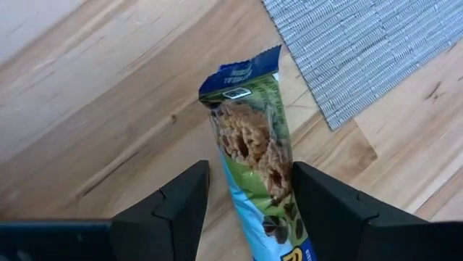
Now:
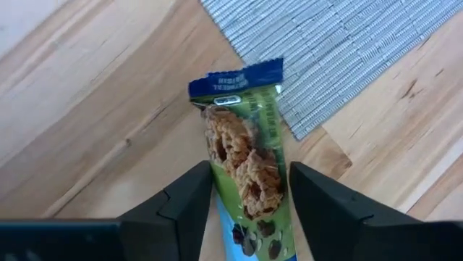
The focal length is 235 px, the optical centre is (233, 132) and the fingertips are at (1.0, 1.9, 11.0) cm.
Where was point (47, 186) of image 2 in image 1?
[91, 156]
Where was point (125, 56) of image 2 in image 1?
[177, 34]
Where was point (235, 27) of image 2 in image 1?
[285, 15]
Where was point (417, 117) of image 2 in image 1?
[437, 118]
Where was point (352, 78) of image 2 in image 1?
[385, 76]
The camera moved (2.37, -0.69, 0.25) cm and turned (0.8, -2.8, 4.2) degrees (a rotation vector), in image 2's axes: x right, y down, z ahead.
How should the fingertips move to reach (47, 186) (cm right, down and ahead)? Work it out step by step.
Match in image 1: (91, 156)
Lens distortion: small
Without the rotation = (91, 156) rotated by (-0.8, 2.8, -4.2) degrees = (108, 168)
Disparity in x = 108 - 47 = 61 px
Pixels from centre = 108 - 233 = -125 px
Depth = (focal length × move right - pixels from centre × move ahead) / disparity = (235 × 2.37 - (-125) × 0.25) / 61 = (556.95 - (-31.25)) / 61 = 588.2 / 61 = 9.6 cm
Right of the camera = (x - centre x) × depth / focal length = (47 - 233) × 9.6 / 235 = -7.6 cm
Down from the camera = (y - centre y) × depth / focal length = (186 - 132) × 9.6 / 235 = 2.2 cm
Offset = (right, down, depth) - fingertips = (-7.6, 2.2, 9.6) - (1.0, 1.9, 11.0) = (-8.6, 0.3, -1.4) cm
Between the fingers? no
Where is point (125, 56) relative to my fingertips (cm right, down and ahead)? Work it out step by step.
Match in image 1: (177, 34)
Lens distortion: small
Without the rotation = (177, 34) rotated by (-0.8, 2.8, -4.2) degrees = (183, 43)
Disparity in x = 183 - 125 = 58 px
Pixels from centre = 183 - 233 = -50 px
Depth = (focal length × move right - pixels from centre × move ahead) / disparity = (235 × 2.37 - (-50) × 0.25) / 58 = (556.95 - (-12.5)) / 58 = 569.45 / 58 = 9.8 cm
Right of the camera = (x - centre x) × depth / focal length = (125 - 233) × 9.8 / 235 = -4.5 cm
Down from the camera = (y - centre y) × depth / focal length = (56 - 132) × 9.8 / 235 = -3.2 cm
Offset = (right, down, depth) - fingertips = (-4.5, -3.2, 9.8) - (1.0, 1.9, 11.0) = (-5.5, -5.1, -1.2) cm
Between the fingers? no
